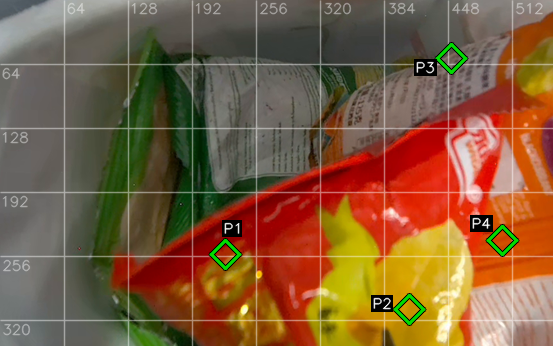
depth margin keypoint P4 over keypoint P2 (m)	0.02
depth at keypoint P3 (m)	0.11
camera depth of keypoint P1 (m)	0.07
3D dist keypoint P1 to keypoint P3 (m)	0.08
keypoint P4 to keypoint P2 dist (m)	0.04
